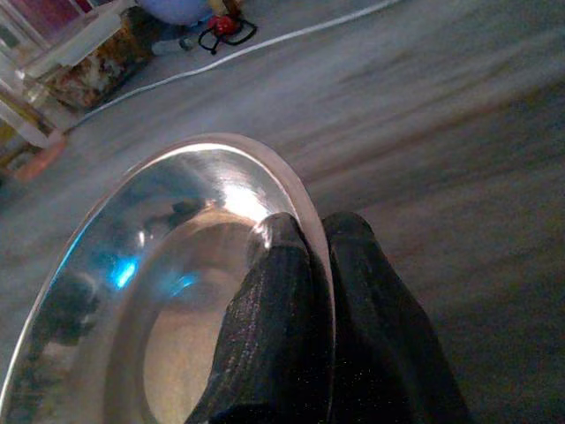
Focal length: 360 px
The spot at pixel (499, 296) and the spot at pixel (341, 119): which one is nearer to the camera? the spot at pixel (499, 296)
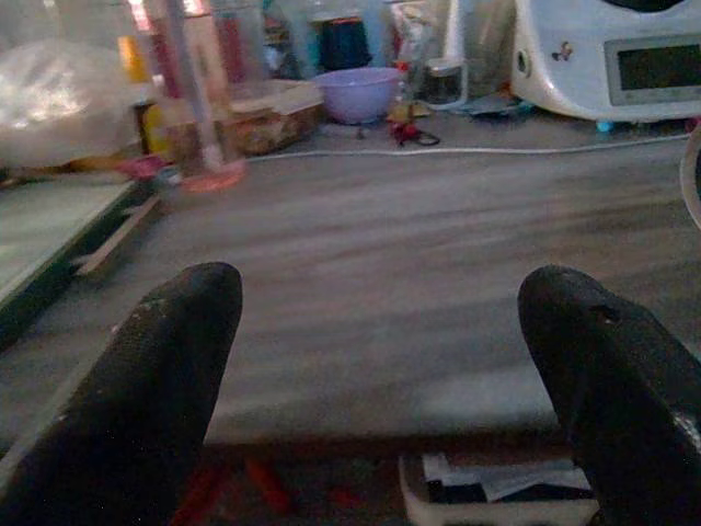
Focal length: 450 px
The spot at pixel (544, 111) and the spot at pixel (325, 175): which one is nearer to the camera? the spot at pixel (325, 175)
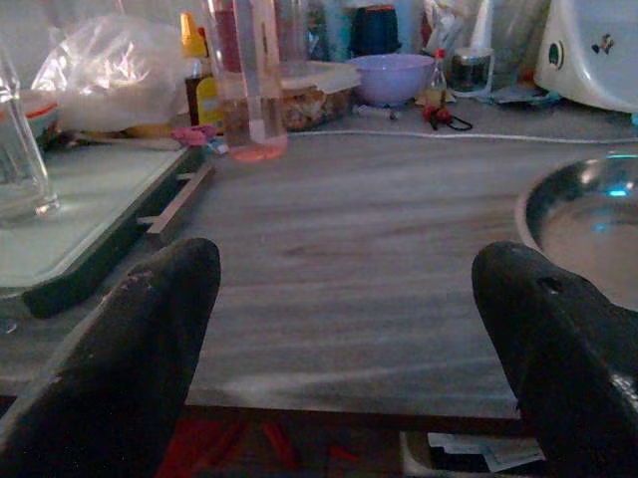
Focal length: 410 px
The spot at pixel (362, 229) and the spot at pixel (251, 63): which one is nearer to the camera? the spot at pixel (362, 229)
